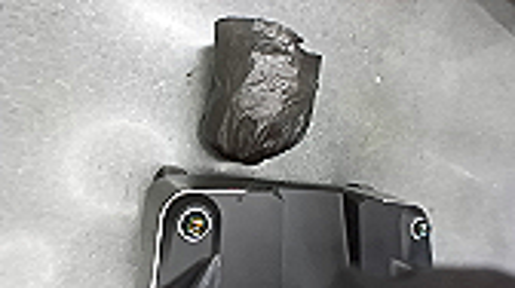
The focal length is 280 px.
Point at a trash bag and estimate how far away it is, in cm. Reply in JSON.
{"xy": [259, 99], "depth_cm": 62.1}
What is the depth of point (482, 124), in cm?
131.9
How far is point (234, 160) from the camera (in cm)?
68.5
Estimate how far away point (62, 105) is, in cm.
66.0
